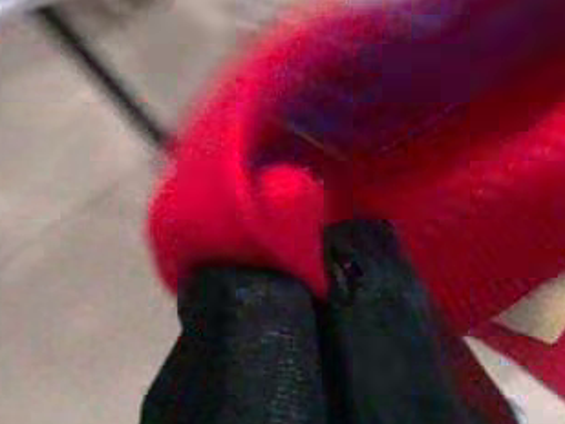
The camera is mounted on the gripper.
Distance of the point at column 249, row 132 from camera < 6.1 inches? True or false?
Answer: true
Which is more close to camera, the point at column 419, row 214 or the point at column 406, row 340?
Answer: the point at column 406, row 340
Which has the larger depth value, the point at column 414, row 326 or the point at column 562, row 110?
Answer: the point at column 562, row 110
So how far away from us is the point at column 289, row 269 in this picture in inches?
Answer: around 2.8 inches
